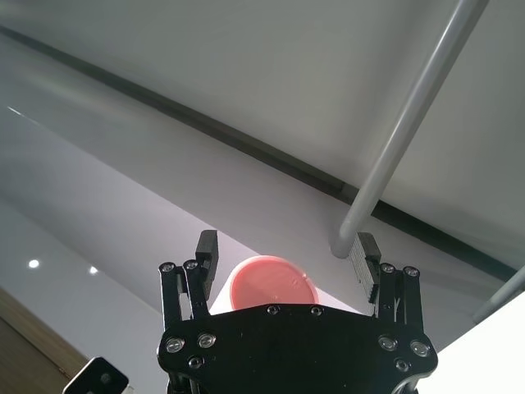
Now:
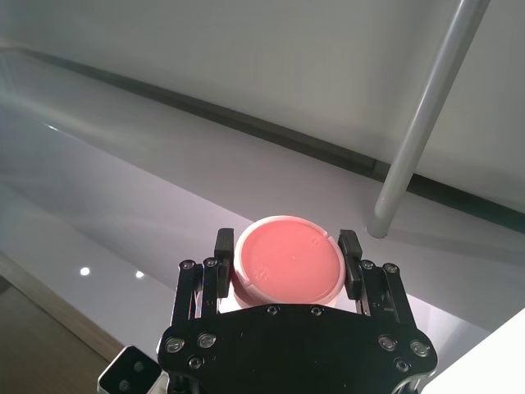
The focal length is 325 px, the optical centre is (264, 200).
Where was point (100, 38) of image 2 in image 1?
[81, 26]
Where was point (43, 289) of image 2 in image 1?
out of view
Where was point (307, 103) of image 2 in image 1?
[285, 121]
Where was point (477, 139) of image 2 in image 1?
[436, 174]
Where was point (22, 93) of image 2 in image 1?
out of view
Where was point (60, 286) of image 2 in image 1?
[7, 280]
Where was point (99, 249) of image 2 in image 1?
[56, 244]
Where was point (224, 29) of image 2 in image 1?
[211, 39]
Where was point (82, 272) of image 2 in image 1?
[31, 265]
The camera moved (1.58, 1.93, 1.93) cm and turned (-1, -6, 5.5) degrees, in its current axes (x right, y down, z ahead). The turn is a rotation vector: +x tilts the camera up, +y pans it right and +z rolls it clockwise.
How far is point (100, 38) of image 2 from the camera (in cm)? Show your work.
In image 1: (81, 26)
Lens distortion: small
Without the rotation = (81, 26) rotated by (1, 6, -5.5) degrees = (107, 44)
Disparity in x = 107 − 100 = 7 px, too small to triangulate
Estimated depth ≈ 125.3 cm
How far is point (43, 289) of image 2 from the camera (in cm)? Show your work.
In image 1: out of view, so can't triangulate
Estimated depth ≈ 127.5 cm
